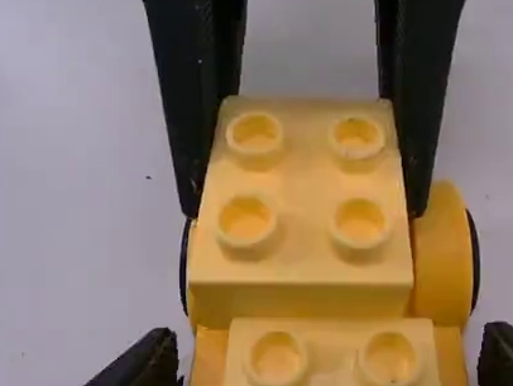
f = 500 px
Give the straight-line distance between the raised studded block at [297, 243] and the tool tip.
3.2 centimetres from the fingertips.

